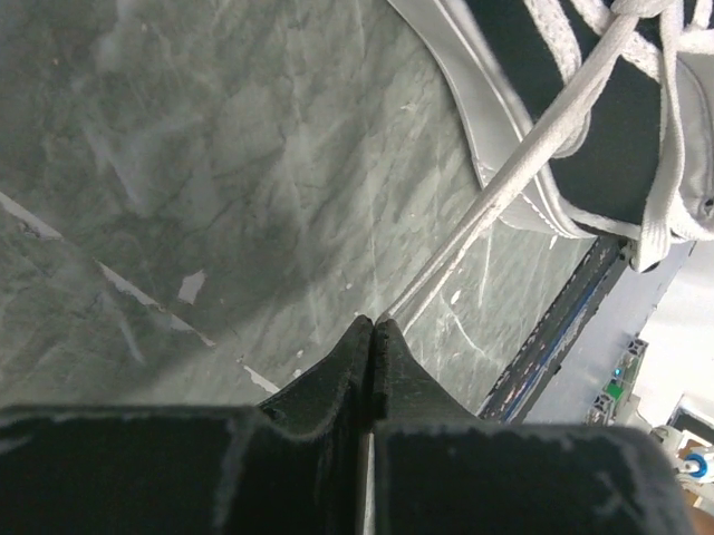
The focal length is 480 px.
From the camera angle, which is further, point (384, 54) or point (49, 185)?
point (384, 54)

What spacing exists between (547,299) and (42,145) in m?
0.32

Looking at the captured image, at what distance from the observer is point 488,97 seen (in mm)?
147

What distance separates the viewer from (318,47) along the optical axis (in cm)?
12.2

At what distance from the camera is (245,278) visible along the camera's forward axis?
13.8 centimetres

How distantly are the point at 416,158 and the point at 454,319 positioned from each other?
10.5cm

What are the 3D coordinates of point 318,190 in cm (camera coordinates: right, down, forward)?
(-1.1, -2.3, 14.3)

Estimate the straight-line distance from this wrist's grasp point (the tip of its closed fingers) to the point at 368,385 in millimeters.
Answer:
49

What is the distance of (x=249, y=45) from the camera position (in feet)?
0.36

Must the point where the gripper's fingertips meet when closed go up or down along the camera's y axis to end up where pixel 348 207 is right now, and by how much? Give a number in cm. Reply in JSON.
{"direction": "up", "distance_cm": 3.7}

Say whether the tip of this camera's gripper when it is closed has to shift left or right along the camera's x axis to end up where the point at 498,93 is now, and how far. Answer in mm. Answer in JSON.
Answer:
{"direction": "right", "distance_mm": 36}

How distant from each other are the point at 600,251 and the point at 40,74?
0.41 m

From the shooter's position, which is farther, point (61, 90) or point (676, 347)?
point (676, 347)

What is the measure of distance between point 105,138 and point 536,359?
1.176ft

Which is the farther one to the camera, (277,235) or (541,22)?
(277,235)

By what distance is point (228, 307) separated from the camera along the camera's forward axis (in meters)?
0.14

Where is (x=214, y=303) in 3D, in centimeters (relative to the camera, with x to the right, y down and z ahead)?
(-3.8, 1.0, 13.5)

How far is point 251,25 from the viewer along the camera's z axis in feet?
0.36

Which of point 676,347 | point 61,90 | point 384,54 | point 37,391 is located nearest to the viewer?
point 61,90

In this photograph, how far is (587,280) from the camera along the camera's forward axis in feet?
1.30

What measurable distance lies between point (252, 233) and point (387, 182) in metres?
0.05

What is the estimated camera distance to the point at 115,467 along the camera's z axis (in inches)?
1.31

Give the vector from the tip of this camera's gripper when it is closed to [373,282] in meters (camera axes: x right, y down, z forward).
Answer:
(0.000, -0.013, 0.033)

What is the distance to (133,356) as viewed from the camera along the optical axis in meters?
0.12

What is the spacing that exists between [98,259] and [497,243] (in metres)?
0.19

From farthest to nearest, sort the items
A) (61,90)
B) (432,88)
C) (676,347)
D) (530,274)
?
(676,347) → (530,274) → (432,88) → (61,90)

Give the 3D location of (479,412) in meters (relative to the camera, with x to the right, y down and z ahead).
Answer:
(0.089, 0.106, 0.343)
